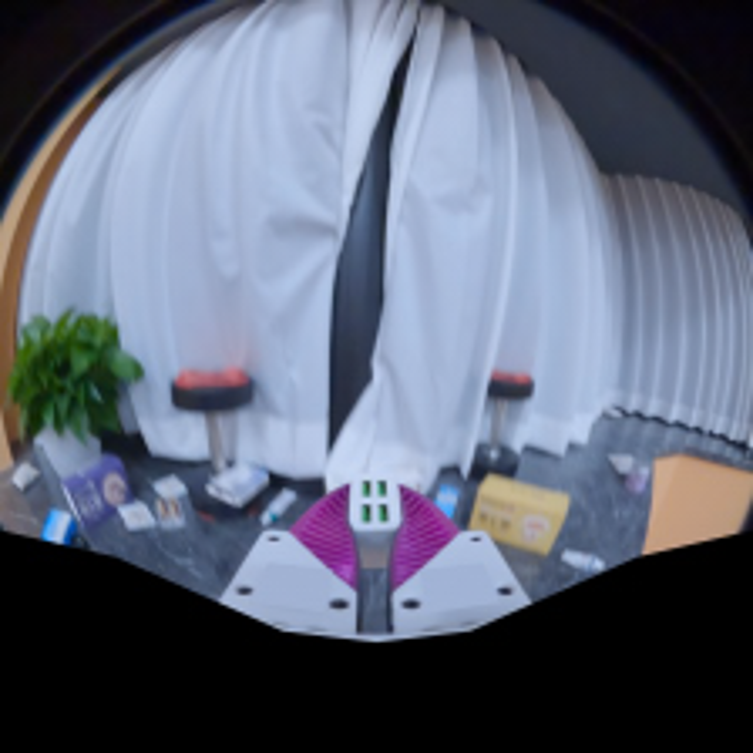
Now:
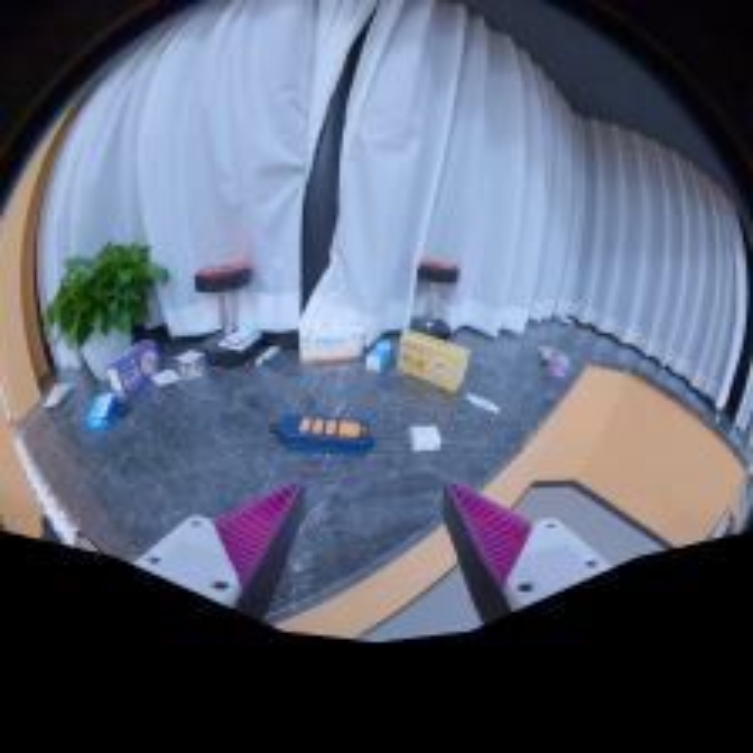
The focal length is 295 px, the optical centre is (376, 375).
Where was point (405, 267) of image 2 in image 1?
[471, 382]
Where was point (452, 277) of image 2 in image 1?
[525, 391]
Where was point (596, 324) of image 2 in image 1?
[643, 409]
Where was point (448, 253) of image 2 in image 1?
[516, 359]
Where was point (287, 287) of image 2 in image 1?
[307, 414]
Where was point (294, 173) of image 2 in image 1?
[322, 234]
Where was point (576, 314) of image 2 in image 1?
[622, 403]
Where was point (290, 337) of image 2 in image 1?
[312, 485]
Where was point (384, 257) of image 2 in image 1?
[452, 370]
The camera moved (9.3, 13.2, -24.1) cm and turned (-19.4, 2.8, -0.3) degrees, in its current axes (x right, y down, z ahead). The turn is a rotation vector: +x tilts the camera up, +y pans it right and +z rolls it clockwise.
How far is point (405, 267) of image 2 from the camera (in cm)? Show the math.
In image 1: (471, 382)
Lens distortion: small
With the camera's turn undone = (471, 382) rotated by (19.4, -2.8, 0.3) degrees = (460, 280)
Parallax in x = 460 − 405 = 55 px
Pixels from centre = 460 − 376 = 84 px
Depth = (focal length × move right − pixels from centre × move ahead) / parallax = (295 × 9.3 − 84 × (-24.1)) / 55 = (2743.5 − (-2024.4)) / 55 = 4767.9 / 55 = 86.7 cm
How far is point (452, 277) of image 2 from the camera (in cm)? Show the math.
In image 1: (525, 391)
Lens distortion: too large to triangulate
Depth ≈ 88.1 cm
